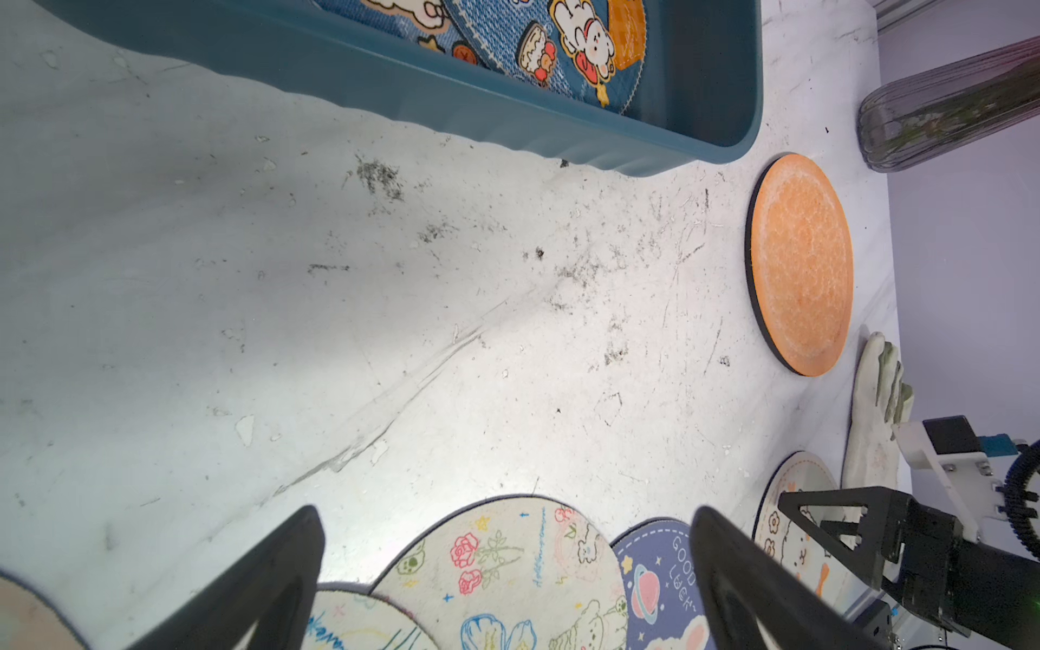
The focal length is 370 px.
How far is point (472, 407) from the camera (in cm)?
19.8
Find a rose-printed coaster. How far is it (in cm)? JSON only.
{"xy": [507, 578], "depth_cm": 20.1}
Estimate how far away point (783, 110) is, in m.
0.378
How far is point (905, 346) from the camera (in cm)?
51.7
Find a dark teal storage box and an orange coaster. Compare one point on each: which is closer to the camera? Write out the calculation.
Dark teal storage box: at (283, 44), depth ≈ 11.5 cm
Orange coaster: at (799, 242), depth ≈ 37.3 cm
Compare the depths: 11.5 < 37.3
Closer to the camera: dark teal storage box
